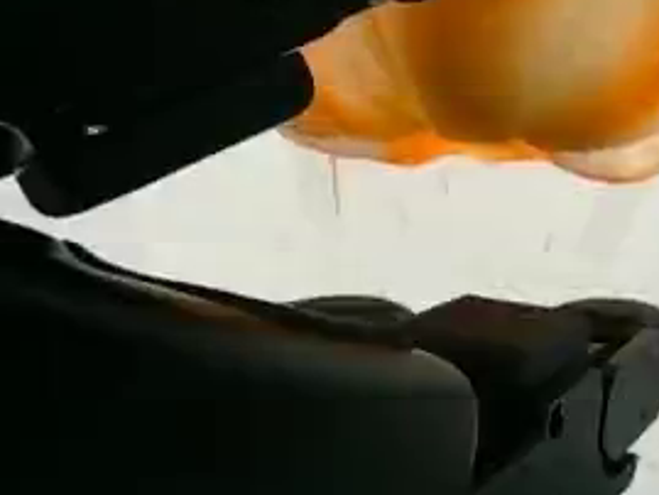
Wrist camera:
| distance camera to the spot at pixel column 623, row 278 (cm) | 30.4 |
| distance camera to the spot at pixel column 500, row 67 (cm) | 16.5 |
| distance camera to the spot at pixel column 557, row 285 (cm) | 31.5 |
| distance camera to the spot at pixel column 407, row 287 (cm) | 33.1 |
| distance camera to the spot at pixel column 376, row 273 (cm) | 32.6 |
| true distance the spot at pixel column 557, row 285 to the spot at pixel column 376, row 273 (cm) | 6.1 |
